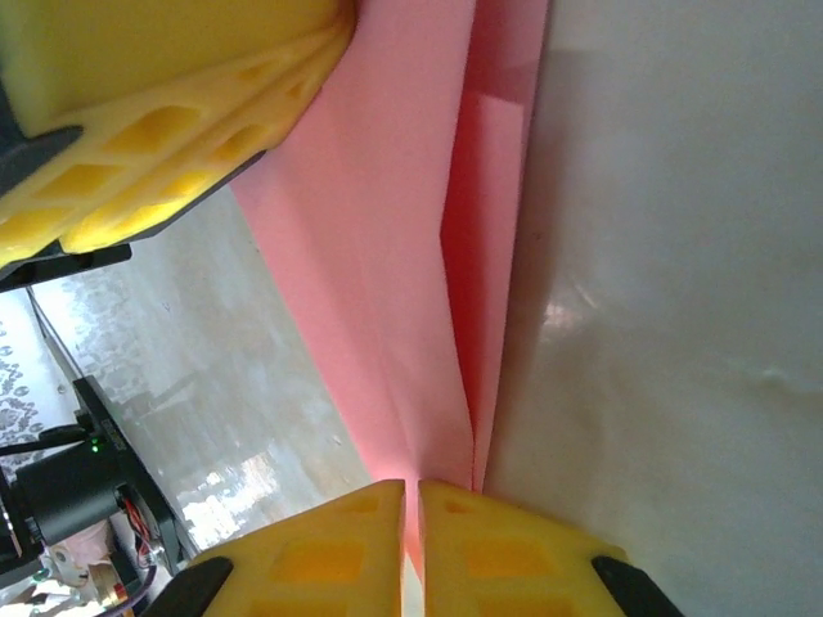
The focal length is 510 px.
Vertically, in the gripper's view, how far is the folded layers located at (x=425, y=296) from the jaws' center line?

Up: 0.042 m.

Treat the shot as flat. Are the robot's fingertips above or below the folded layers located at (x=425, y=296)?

Below.

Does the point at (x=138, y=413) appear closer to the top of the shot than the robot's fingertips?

Yes.

